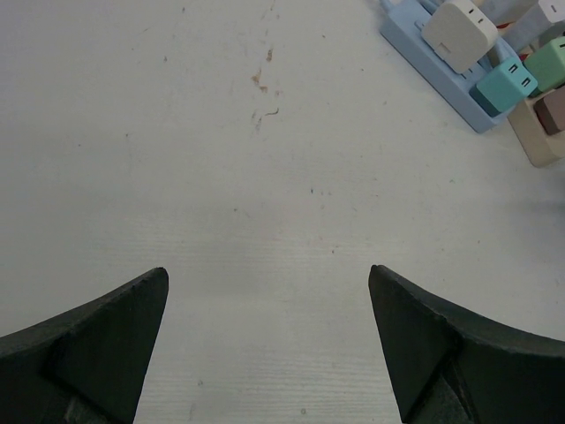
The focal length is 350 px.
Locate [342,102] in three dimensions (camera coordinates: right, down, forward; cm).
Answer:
(5.8, -12.1, 36.9)

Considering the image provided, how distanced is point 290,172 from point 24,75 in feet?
0.869

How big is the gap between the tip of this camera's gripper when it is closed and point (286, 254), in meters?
0.176

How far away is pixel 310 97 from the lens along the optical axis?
364 millimetres

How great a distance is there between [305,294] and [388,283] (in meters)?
0.202

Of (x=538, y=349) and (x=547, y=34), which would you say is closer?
(x=538, y=349)

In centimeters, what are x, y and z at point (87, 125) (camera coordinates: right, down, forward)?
(-18.7, -8.3, 31.8)

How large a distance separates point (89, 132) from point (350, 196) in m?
0.256

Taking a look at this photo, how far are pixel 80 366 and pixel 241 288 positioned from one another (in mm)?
228

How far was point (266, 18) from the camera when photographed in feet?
1.232

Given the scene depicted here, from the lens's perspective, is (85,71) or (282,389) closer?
(282,389)

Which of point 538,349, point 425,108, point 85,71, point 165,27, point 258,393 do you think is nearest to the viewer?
point 538,349

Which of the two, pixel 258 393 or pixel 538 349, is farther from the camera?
pixel 258 393

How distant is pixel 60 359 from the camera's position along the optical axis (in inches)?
3.02

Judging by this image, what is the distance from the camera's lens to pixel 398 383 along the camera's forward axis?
11.5 centimetres

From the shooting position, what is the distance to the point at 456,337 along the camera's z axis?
0.077 metres

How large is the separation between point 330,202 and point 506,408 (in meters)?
0.285

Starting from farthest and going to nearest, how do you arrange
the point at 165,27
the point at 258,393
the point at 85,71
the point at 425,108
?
the point at 425,108 > the point at 165,27 > the point at 85,71 > the point at 258,393

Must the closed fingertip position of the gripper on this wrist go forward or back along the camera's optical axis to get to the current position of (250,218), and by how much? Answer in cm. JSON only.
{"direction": "forward", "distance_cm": 17.7}

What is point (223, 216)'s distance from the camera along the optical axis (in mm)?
321

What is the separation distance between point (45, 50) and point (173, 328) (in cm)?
29.0

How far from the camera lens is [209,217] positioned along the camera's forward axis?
318mm

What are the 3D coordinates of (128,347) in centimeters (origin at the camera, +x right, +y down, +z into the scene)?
(-5.2, 4.3, 11.0)

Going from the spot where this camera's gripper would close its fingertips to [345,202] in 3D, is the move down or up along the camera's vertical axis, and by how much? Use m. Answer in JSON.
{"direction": "up", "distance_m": 0.037}

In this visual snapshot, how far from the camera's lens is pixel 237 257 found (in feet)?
1.035

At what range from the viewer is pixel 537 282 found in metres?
0.366

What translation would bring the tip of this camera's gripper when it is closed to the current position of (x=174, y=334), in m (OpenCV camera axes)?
(-0.089, 0.078, 0.144)
